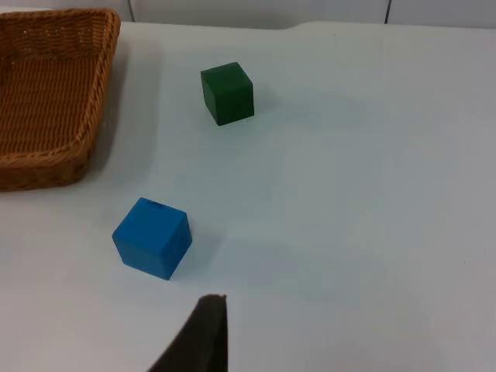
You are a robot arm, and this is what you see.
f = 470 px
If the column index for the green cube at pixel (228, 87) were accidentally copied from the blue cube at pixel (152, 239), would it be too large or too small, with columns numbered left to right?
Too small.
If the blue cube at pixel (152, 239) and the green cube at pixel (228, 87) traded places, would the green cube at pixel (228, 87) end up to the right or left of the blue cube at pixel (152, 239)?
Left.
Cropping away the upper part of the picture bit by bit, which of the green cube at pixel (228, 87) or the blue cube at pixel (152, 239) is the last to remain?
The blue cube.
